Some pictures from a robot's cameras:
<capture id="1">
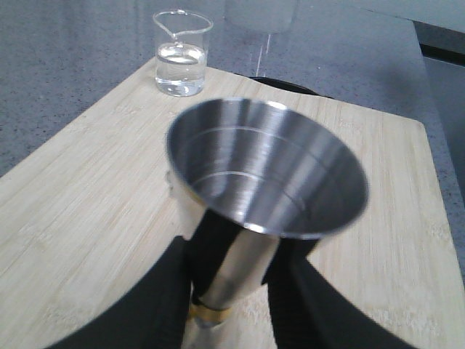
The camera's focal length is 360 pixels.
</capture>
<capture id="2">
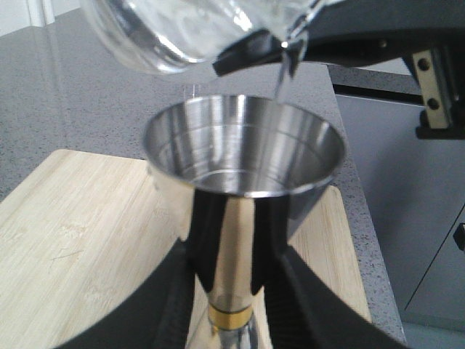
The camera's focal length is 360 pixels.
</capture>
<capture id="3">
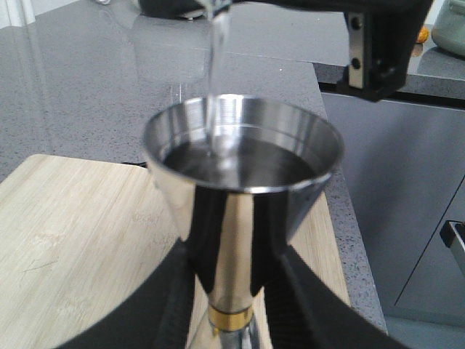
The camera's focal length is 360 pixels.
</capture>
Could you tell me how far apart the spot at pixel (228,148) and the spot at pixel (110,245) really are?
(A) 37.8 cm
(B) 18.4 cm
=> B
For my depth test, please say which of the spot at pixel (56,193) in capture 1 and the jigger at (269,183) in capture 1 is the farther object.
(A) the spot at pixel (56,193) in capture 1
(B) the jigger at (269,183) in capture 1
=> A
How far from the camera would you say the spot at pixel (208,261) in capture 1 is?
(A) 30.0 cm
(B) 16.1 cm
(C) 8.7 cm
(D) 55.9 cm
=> C
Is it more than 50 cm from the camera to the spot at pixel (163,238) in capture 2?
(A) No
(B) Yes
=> A
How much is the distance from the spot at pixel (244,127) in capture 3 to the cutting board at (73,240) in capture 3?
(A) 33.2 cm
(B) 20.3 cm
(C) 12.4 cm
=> B
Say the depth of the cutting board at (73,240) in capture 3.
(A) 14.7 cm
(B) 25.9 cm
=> B
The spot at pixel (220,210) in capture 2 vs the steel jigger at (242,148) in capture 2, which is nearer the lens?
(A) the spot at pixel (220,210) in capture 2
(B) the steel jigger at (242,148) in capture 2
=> A
